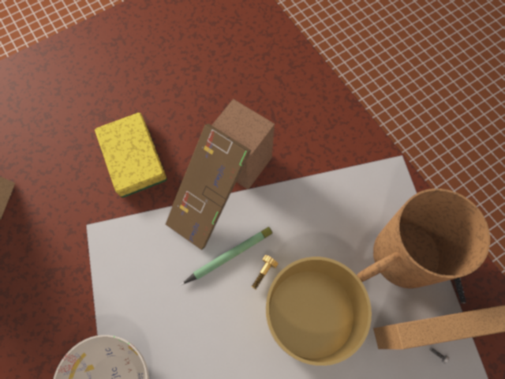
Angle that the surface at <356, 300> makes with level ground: 87 degrees
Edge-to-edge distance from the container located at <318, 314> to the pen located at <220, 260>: 0.05 meters
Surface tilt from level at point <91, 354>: 57 degrees
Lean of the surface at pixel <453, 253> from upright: 3 degrees
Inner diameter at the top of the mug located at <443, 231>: 0.09 meters
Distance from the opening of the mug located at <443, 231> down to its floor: 0.11 meters
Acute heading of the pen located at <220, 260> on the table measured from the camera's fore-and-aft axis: 60 degrees
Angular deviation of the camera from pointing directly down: 20 degrees
